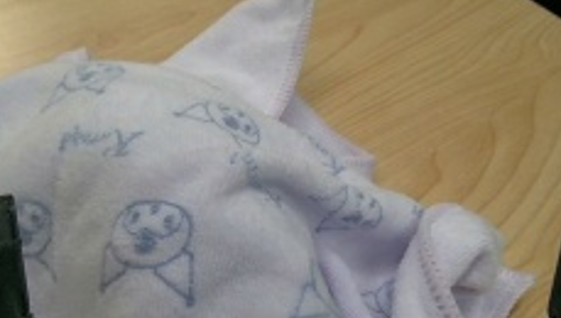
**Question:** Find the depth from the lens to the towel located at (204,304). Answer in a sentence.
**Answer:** The estimated depth of the towel located at (204,304) from the camera is 4.8 inches.

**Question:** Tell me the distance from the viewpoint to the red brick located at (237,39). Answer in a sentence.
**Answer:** I don't see any red brick in this image.

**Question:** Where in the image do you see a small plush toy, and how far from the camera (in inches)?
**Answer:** I'd need a view that shows the small plush toy, and this one doesn't.

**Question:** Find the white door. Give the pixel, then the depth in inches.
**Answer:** I don't see a white door.

